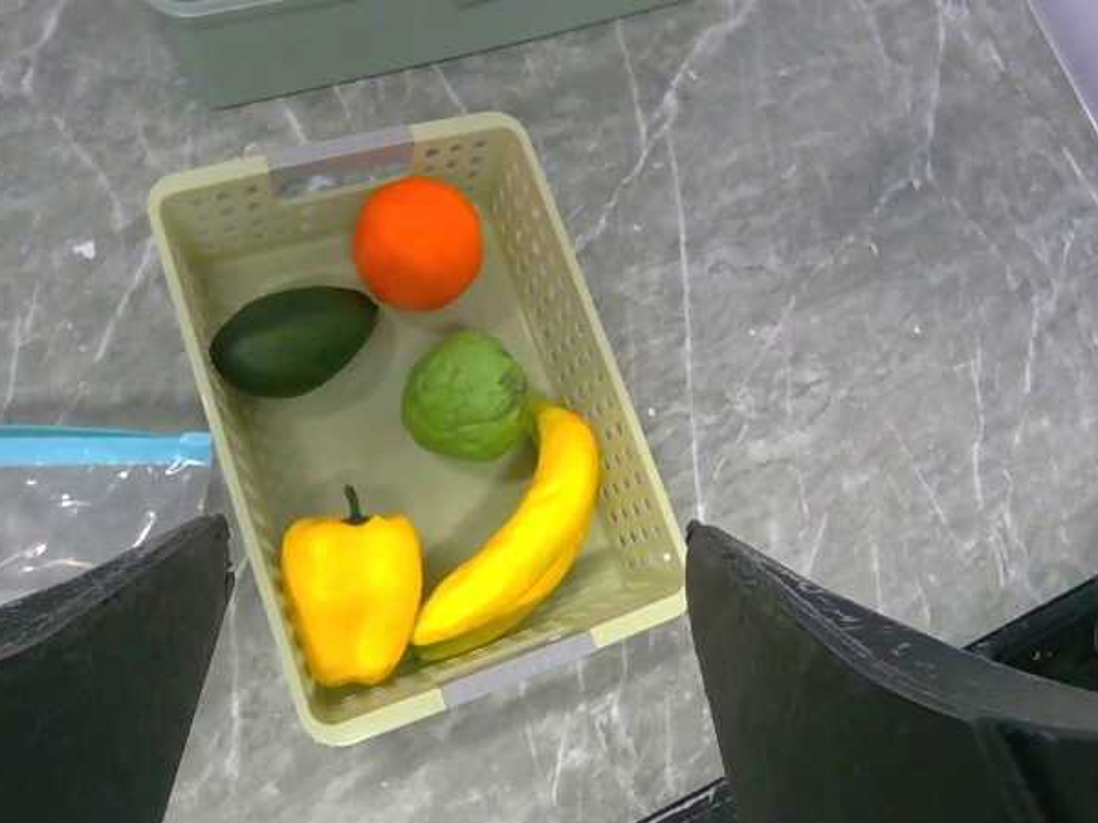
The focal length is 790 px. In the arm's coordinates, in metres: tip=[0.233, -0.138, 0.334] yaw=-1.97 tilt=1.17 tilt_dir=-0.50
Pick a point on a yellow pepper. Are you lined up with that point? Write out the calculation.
Yellow pepper: at (349, 558)
Going straight down, the gripper lands at: (358, 614)
Offset right in the picture ≈ -0.005 m
Offset up in the picture ≈ 0.026 m
Picture right, in the arm's axes = (cos(yaw), sin(yaw)) = (cos(-1.97), sin(-1.97)) = (-0.389, -0.921)
Picture up, in the arm's axes = (-sin(yaw), cos(yaw)) = (0.921, -0.389)
Move = offset right × picture right + offset up × picture up = -0.005 × (-0.389, -0.921) + 0.026 × (0.921, -0.389) = (0.026, -0.006) m
Goal = tip + move = (0.233, -0.138) + (0.026, -0.006) = (0.259, -0.144) m
Distance to move = √(0.026² + (-0.006)²) = 0.027 m
Lined up (within 0.02 m)? 0.027 ≥ 0.02, so no
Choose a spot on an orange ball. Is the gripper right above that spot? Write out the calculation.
Orange ball: at (420, 228)
Going straight down, the gripper lands at: (358, 614)
Offset right in the picture ≈ 0.022 m
Offset up in the picture ≈ 0.207 m
Picture right, in the arm's axes = (cos(yaw), sin(yaw)) = (cos(-1.97), sin(-1.97)) = (-0.389, -0.921)
Picture up, in the arm's axes = (-sin(yaw), cos(yaw)) = (0.921, -0.389)
Move = offset right × picture right + offset up × picture up = 0.022 × (-0.389, -0.921) + 0.207 × (0.921, -0.389) = (0.182, -0.101) m
Goal = tip + move = (0.233, -0.138) + (0.182, -0.101) = (0.415, -0.239) m
Distance to move = √(0.182² + (-0.101)²) = 0.208 m
Lined up (within 0.02 m)? 0.208 ≥ 0.02, so no
